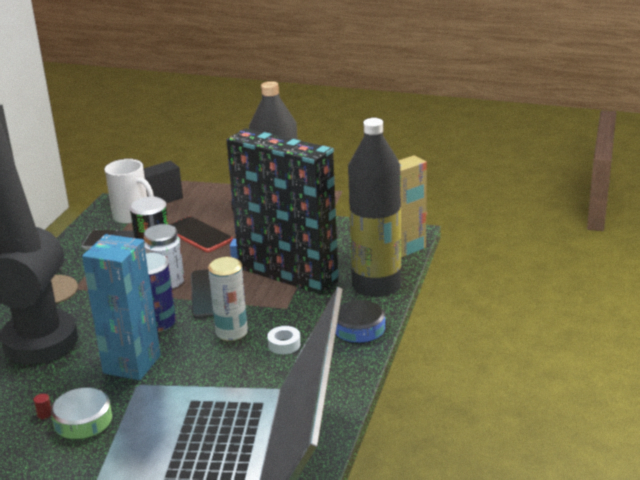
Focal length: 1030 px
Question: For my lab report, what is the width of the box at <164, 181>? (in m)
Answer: 0.07

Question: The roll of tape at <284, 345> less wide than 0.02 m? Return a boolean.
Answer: false

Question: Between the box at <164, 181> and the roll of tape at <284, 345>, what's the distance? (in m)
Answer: 0.61

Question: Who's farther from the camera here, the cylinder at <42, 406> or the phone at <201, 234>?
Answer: phone

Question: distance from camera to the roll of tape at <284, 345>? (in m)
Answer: 1.65

